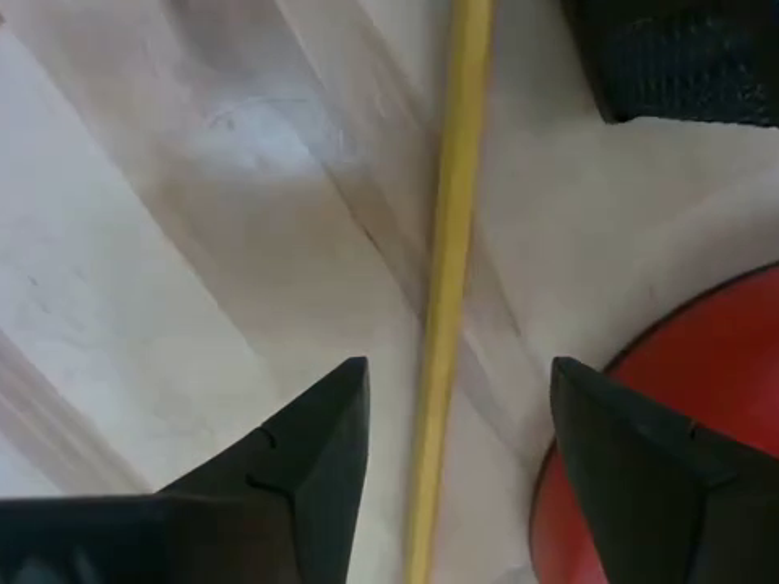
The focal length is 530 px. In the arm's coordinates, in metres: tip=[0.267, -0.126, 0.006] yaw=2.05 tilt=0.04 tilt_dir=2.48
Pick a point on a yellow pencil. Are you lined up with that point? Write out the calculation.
Yellow pencil: at (447, 258)
Where the gripper would land: (465, 339)
Gap right in the image ≈ -0.005 m
Gap up in the image ≈ 0.021 m
Image right, in the arm's axes = (cos(yaw), sin(yaw)) = (cos(2.05), sin(2.05)) = (-0.461, 0.887)
Image up, in the arm's axes = (-sin(yaw), cos(yaw)) = (-0.887, -0.461)
Move = gap right × image right + gap up × image up = -0.005 × (-0.461, 0.887) + 0.021 × (-0.887, -0.461) = (-0.016, -0.014) m
Target = tip + move = (0.267, -0.126) + (-0.016, -0.014) = (0.251, -0.140) m
Length of the move = √((-0.016)² + (-0.014)²) = 0.021 m
Lined up (within 0.02 m)? 0.021 ≥ 0.02, so no
